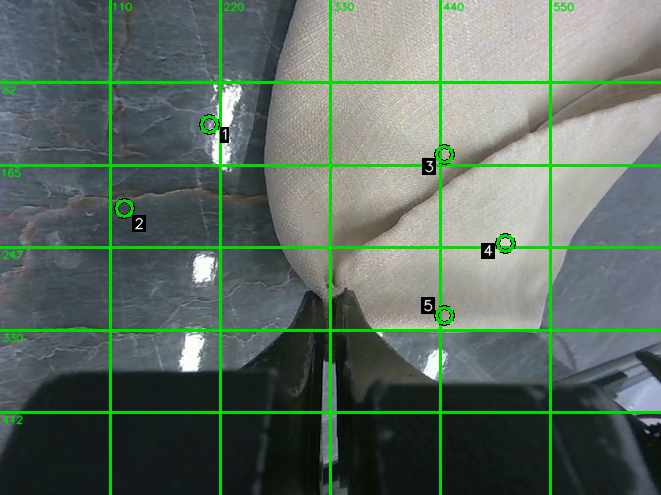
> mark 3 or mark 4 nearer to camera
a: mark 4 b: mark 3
b
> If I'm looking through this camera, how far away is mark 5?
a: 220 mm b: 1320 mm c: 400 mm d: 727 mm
a
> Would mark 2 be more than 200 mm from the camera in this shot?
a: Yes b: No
b
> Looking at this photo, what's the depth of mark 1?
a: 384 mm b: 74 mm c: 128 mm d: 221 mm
c
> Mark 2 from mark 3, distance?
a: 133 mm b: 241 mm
a
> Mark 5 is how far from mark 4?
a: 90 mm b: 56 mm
b
